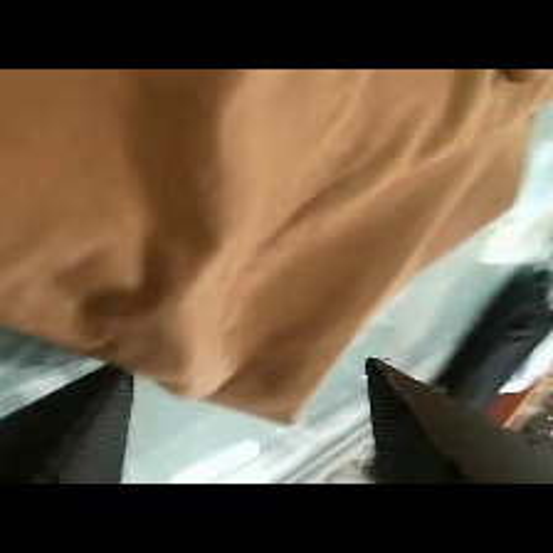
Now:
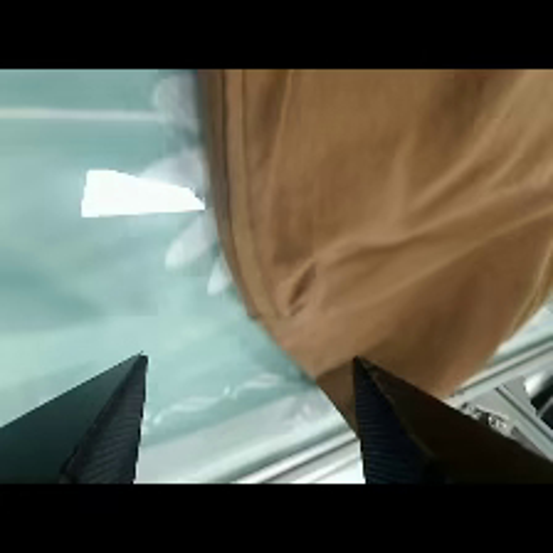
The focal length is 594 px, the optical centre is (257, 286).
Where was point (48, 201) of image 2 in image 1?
out of view
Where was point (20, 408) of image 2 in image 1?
out of view
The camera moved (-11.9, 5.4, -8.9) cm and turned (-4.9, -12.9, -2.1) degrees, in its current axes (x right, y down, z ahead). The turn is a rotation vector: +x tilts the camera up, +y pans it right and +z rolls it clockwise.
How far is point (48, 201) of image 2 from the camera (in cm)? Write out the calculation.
Same point in image 1: out of view, so can't triangulate
Depth ~ 13.9 cm
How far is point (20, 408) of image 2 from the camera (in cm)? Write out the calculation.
Same point in image 1: out of view, so can't triangulate
Depth ~ 18.0 cm
